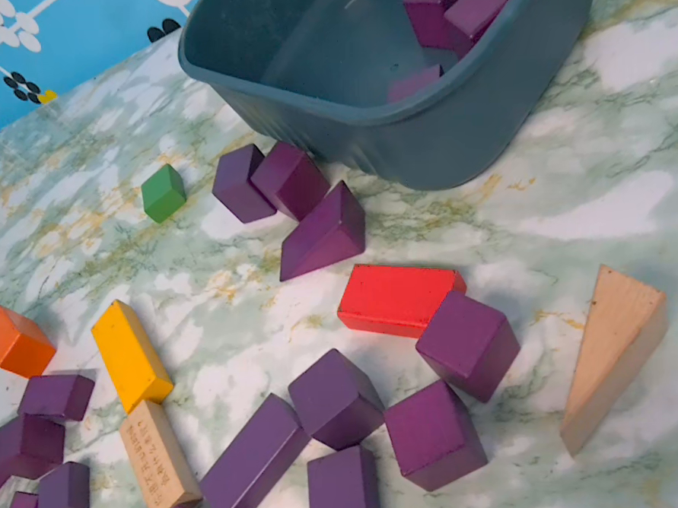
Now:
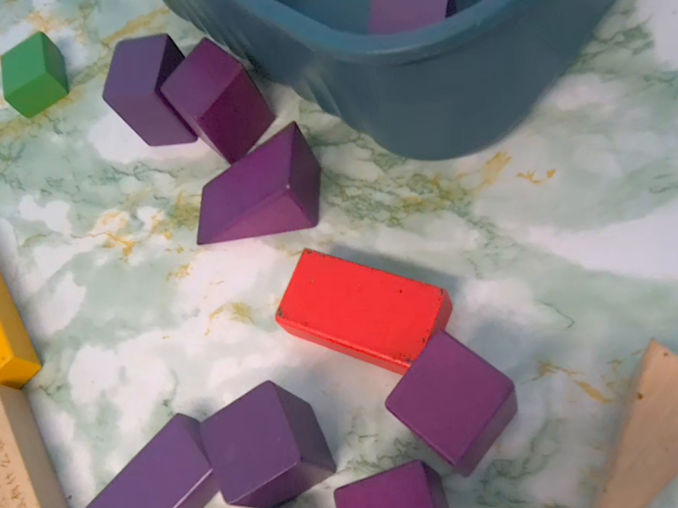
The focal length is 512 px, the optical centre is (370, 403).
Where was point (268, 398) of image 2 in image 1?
[333, 360]
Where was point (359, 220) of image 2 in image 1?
[394, 242]
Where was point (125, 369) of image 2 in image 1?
[232, 377]
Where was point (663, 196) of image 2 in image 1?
[616, 179]
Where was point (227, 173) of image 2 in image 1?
[297, 229]
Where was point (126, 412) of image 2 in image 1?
[235, 406]
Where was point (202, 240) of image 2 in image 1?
[283, 278]
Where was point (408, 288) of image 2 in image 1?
[430, 274]
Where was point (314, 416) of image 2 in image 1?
[370, 381]
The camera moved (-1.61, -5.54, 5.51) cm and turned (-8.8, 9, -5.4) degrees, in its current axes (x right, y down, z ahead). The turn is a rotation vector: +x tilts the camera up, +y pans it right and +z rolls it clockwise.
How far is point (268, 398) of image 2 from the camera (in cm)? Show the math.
Match in image 1: (333, 360)
Lens distortion: small
Without the rotation = (333, 360) rotated by (8.8, -9, 5.4) degrees = (257, 270)
Shift in y = 270 - 398 = -128 px
Pixels from centre = 270 - 403 = -133 px
Depth = (focal length * move down - pixels from centre * move ahead) / shift = (512 * (-5.54) - (-133) * 5.51) / (-128) = (-2836.48 - (-732.83)) / (-128) = -2103.65 / (-128) = 16.4 cm
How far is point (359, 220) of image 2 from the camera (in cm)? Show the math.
Match in image 1: (394, 242)
Lens distortion: small, but non-square pixels can throw off triangulation
Depth by eye ≈ 21.0 cm
